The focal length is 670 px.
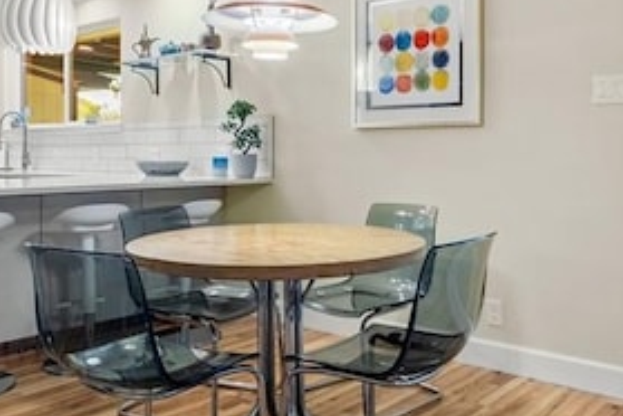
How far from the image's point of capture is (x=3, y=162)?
632 centimetres

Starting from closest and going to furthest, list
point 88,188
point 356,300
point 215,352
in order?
point 215,352 < point 356,300 < point 88,188

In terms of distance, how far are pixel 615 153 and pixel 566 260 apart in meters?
0.54

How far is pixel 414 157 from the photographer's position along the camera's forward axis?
355 centimetres

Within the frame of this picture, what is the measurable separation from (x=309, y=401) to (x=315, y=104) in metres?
1.79

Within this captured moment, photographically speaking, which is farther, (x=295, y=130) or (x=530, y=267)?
(x=295, y=130)

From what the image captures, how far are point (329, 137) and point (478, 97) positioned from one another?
1.00m

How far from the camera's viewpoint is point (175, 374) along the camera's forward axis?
191 cm

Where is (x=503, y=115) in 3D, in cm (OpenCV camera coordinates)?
(94, -45, 319)

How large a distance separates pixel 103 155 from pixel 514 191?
352 centimetres

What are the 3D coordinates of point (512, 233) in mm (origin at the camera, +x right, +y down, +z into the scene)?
(978, 121, 3194)

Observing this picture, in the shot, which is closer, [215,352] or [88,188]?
[215,352]

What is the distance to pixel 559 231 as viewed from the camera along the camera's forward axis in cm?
304

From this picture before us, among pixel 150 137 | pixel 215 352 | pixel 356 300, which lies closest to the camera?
pixel 215 352

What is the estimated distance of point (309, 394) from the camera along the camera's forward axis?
3.01 metres

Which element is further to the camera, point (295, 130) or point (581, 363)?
point (295, 130)

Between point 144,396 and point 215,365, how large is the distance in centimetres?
23

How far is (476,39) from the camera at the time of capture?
322cm

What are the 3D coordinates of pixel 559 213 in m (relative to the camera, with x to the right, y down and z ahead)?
(1.15, 0.02, 3.04)

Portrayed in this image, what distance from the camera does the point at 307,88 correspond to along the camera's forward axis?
13.2ft

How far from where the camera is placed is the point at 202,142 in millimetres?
4691

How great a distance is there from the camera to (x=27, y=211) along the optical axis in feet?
11.8

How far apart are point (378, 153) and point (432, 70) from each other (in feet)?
1.83
